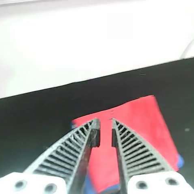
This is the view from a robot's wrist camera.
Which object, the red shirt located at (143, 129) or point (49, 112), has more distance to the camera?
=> point (49, 112)
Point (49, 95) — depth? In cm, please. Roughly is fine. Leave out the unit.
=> 52
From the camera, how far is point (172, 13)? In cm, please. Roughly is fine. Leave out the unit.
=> 46
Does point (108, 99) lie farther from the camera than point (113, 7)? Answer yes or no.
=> yes
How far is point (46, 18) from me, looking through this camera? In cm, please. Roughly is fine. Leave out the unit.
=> 39
